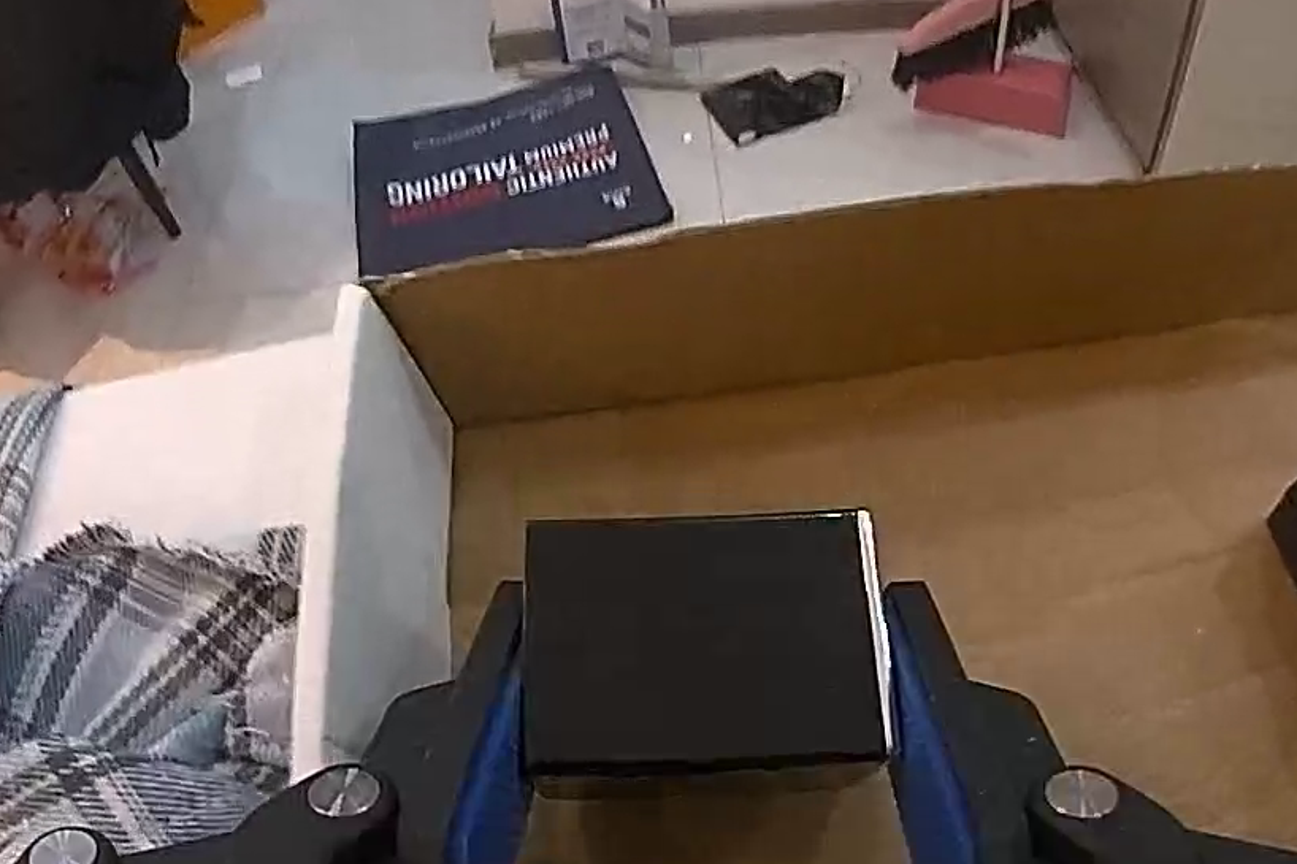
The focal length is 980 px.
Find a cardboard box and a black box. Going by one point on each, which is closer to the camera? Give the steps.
Cardboard box: at (1071, 397), depth ≈ 16.1 cm
Black box: at (682, 641), depth ≈ 10.3 cm
Compare the depths: 10.3 < 16.1
Closer to the camera: black box
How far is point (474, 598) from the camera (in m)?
0.144
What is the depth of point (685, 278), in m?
0.141
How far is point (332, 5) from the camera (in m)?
1.788
